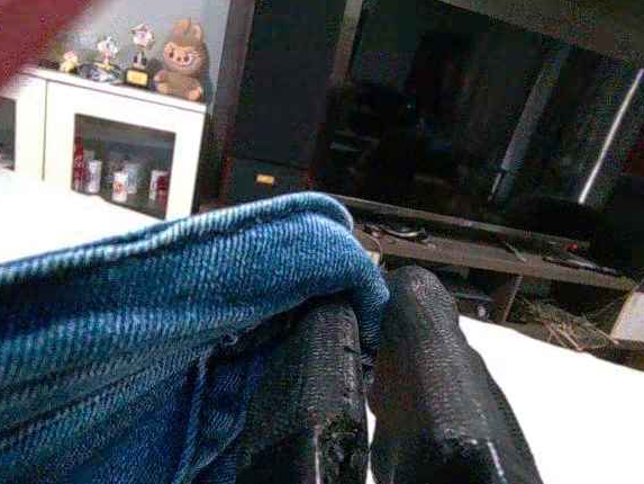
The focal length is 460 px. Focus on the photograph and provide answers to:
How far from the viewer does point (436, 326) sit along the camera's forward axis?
73 mm

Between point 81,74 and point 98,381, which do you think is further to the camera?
point 81,74

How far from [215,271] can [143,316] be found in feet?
0.038

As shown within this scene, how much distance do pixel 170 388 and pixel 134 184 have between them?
127.9cm

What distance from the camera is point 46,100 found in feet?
3.502

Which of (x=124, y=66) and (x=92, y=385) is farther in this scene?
(x=124, y=66)

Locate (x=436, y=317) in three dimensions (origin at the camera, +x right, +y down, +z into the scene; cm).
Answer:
(1.9, 1.3, 7.6)

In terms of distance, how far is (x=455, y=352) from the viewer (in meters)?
0.067

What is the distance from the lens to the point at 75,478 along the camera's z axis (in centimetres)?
7.7

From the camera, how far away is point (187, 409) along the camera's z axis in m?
0.089

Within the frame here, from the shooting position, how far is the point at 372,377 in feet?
0.280

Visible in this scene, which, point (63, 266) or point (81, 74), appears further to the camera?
point (81, 74)

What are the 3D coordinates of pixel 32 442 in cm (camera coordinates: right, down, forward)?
(-4.4, 3.0, 6.8)

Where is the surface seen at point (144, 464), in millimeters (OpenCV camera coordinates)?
(-34, 42, 85)

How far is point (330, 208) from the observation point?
8.5 cm

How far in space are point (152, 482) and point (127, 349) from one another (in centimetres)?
4.0

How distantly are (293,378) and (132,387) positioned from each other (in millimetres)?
31

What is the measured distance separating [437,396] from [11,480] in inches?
2.56

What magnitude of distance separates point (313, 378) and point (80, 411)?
3.8cm

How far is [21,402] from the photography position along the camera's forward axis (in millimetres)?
61

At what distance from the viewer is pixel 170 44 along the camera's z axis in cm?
133.2
